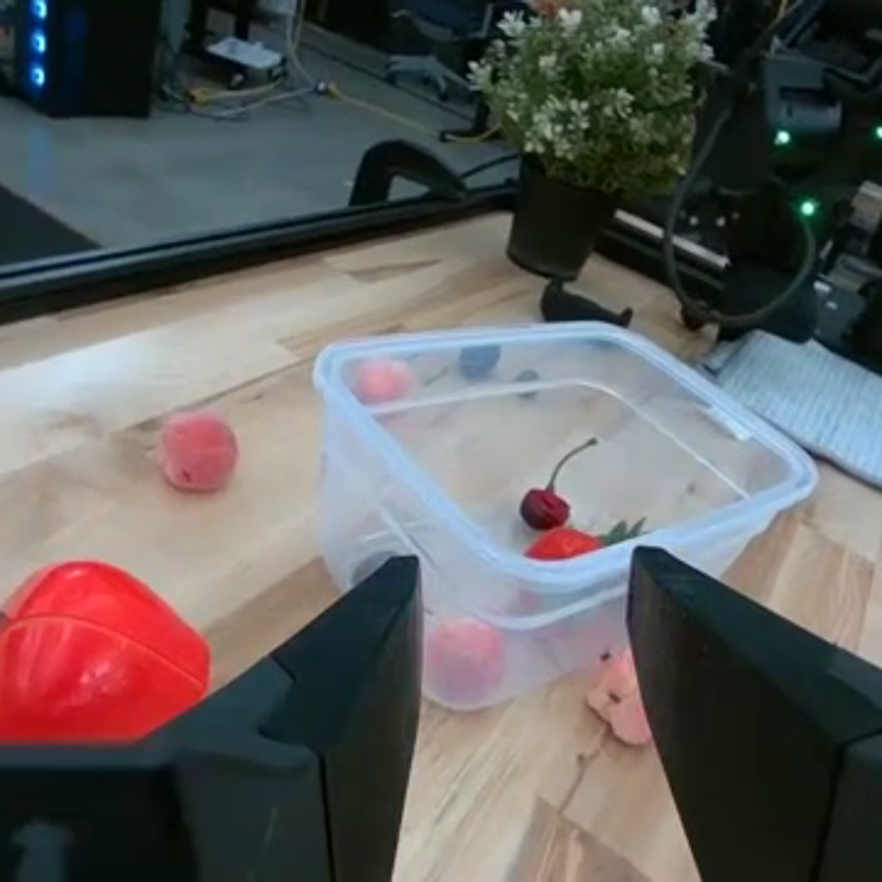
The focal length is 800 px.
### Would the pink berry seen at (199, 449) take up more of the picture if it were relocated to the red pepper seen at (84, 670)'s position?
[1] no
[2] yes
2

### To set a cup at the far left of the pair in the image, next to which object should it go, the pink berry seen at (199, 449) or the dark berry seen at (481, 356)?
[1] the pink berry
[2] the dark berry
1

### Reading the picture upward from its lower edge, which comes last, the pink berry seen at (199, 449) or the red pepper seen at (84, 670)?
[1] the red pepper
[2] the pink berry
2

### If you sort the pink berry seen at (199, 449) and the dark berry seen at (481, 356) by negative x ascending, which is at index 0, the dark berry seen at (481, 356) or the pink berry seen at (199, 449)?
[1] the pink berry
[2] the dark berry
2

